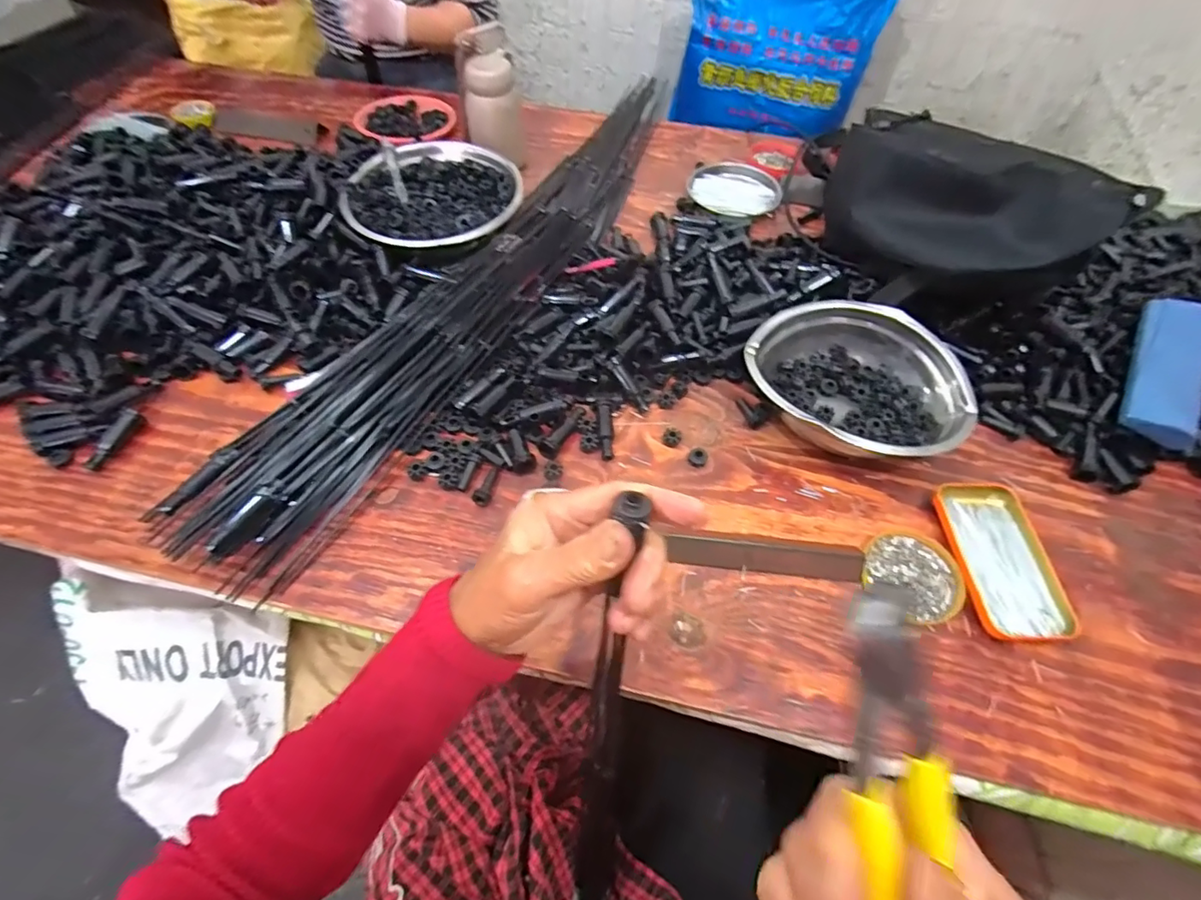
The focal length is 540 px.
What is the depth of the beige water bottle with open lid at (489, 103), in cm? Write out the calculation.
Opposite edges: (495, 21), (517, 167)
True span: about 21.9 cm
Span in pixels = sqrt((517 - 495)^2 + (167 - 21)^2) = 148 px
Distance from the camera = focal length * true span / span in pixels = 540 * 21.9 / 148 = 79.9 cm
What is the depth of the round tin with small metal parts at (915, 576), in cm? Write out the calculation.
Opposite edges: (861, 582), (963, 582)
True span: about 9.0 cm
Span in pixels = 963 - 861 = 102 px
Distance from the camera = focal length * true span / span in pixels = 540 * 9.0 / 102 = 47.6 cm
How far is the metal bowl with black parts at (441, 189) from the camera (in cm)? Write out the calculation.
Opposite edges: (339, 195), (522, 195)
True span: about 24.1 cm
Span in pixels = 522 - 339 = 183 px
Distance from the camera = focal length * true span / span in pixels = 540 * 24.1 / 183 = 71.1 cm
